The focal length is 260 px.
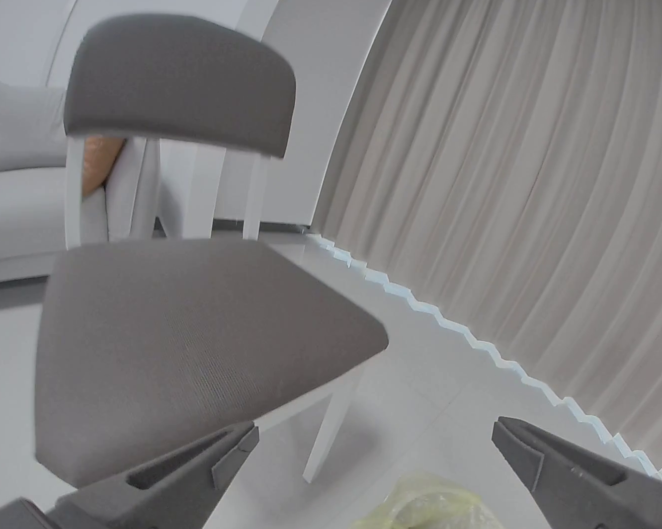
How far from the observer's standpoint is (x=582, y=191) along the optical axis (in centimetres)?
90.2

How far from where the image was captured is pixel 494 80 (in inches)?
48.18

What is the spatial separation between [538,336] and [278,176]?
202.6cm

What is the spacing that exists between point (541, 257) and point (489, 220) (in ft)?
1.15

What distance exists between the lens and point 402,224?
5.694 feet

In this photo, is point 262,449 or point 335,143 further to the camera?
point 335,143

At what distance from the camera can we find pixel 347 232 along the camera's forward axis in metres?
2.05

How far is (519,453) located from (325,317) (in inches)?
10.74

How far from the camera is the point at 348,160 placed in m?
2.03

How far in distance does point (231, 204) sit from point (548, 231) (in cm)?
199.7

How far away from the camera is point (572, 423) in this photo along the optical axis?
2.489ft

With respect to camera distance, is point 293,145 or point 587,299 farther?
point 293,145

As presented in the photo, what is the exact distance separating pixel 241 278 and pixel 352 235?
1706mm

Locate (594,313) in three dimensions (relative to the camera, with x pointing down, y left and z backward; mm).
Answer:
(200, -1276, -846)

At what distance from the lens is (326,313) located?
1.074 ft

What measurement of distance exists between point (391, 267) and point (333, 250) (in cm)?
58.2

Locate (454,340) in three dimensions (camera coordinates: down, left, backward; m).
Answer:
(0.414, -0.681, -1.282)

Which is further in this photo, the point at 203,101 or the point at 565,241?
the point at 565,241

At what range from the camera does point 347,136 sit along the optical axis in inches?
80.31

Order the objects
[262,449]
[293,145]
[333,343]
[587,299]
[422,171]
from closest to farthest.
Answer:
[333,343]
[262,449]
[587,299]
[422,171]
[293,145]

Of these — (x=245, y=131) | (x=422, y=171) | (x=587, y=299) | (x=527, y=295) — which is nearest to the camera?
(x=245, y=131)

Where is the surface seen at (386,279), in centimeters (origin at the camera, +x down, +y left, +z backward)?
(10.8, -39.4, -180.4)

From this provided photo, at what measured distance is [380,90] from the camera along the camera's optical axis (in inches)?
70.56
